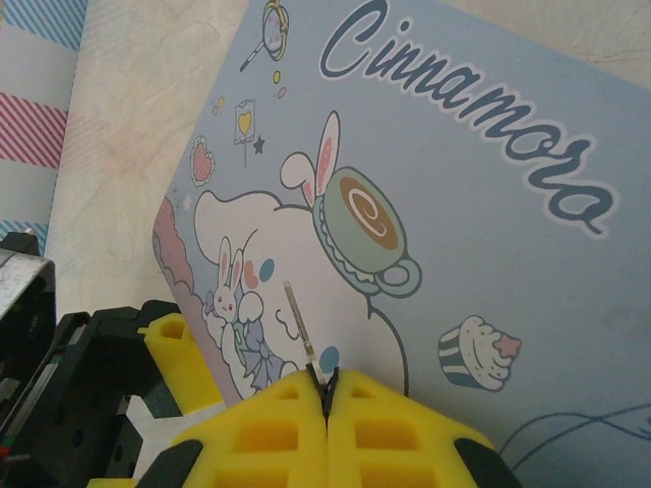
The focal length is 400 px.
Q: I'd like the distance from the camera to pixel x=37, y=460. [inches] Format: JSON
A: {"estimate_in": 5.1}
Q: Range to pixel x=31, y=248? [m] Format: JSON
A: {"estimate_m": 0.126}
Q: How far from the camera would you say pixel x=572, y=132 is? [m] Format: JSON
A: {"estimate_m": 0.070}
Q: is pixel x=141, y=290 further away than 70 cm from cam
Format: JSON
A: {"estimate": false}
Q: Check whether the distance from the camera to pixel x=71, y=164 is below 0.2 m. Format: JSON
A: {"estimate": false}
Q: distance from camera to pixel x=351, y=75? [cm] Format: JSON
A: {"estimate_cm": 10.4}
